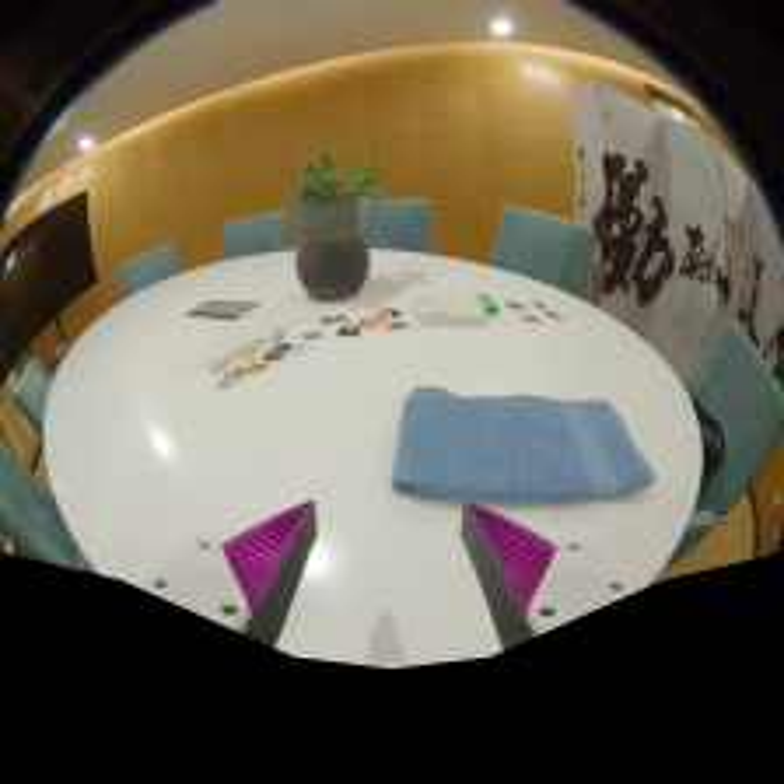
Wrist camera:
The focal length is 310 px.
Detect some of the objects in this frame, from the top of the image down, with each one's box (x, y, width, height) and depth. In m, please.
- green potted plant: [290, 158, 98, 143]; 0.694 m
- dark gray vase: [294, 196, 77, 105]; 0.694 m
- teal chair: [360, 200, 74, 52]; 1.486 m
- teal chair: [490, 206, 105, 92]; 1.115 m
- teal chair: [224, 210, 66, 49]; 1.593 m
- gray notebook: [189, 301, 70, 17]; 0.801 m
- blue towel: [392, 388, 262, 112]; 0.350 m

